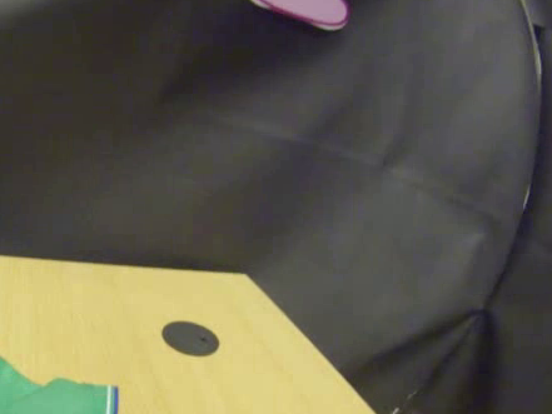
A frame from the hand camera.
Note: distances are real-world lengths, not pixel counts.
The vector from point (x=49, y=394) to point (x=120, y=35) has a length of 382mm.
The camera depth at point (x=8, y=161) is 350mm.
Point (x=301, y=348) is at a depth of 394mm.
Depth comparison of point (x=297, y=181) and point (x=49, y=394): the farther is point (x=297, y=181).
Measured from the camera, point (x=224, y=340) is 361mm away.
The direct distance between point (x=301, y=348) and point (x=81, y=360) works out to 225mm.
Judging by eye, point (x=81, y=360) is 255mm from the camera.
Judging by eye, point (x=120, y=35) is 361mm from the camera.
